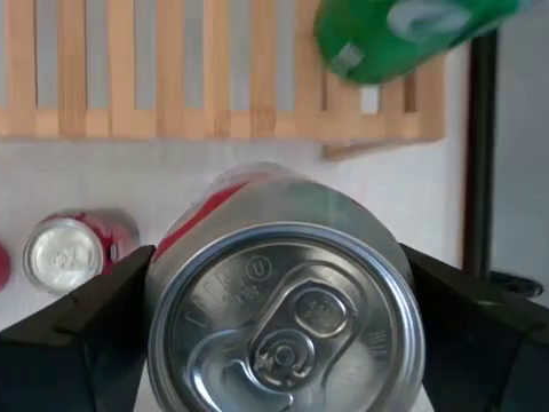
Could you estimate how far point 230,42 is from the camera? -> 8.3 inches
Identify the one closer to the camera: point 493,301 or point 87,203. -> point 493,301
Say the depth of point 166,155. -> 14.4 inches
which one is more distant point 454,298 or point 58,123 -> point 58,123
please estimate depth for point 150,57 -> 8.1 inches
